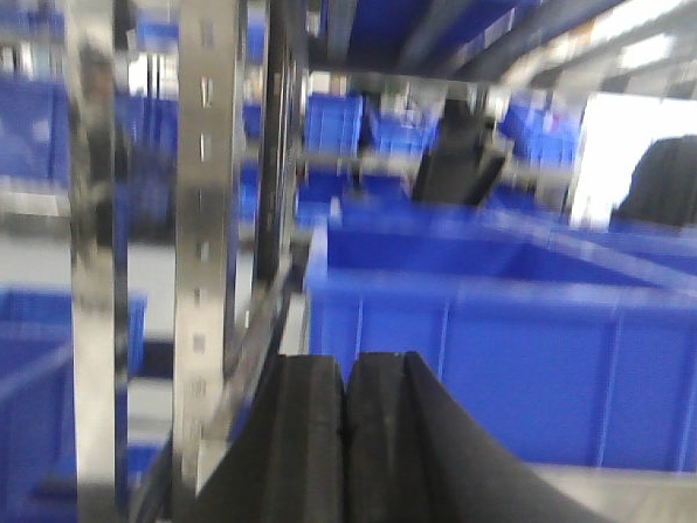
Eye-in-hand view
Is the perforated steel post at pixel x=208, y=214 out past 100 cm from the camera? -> No.
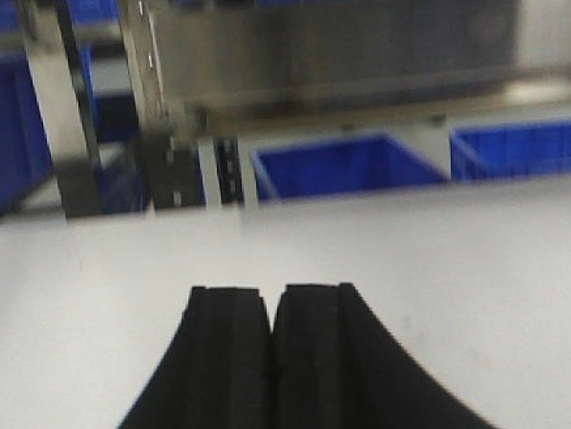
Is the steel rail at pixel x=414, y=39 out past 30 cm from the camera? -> Yes.
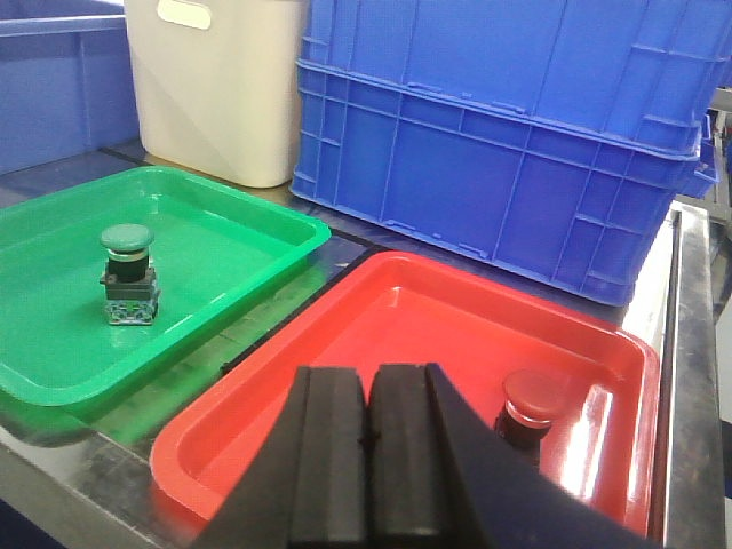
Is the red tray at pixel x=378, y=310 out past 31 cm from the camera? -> Yes.
